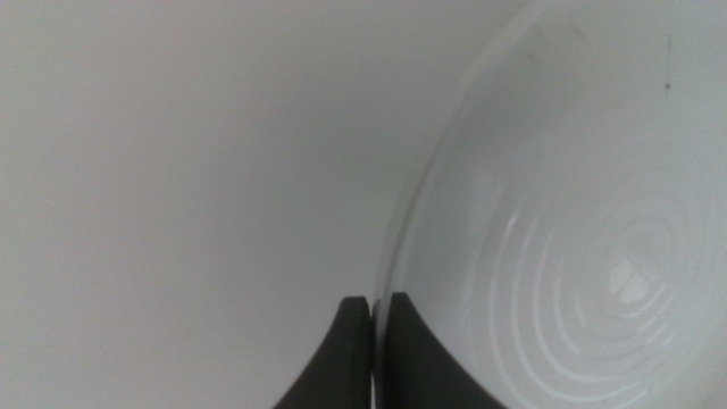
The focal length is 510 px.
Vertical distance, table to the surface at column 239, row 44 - 0 millimeters
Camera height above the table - 260 millimeters
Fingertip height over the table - 144 millimeters
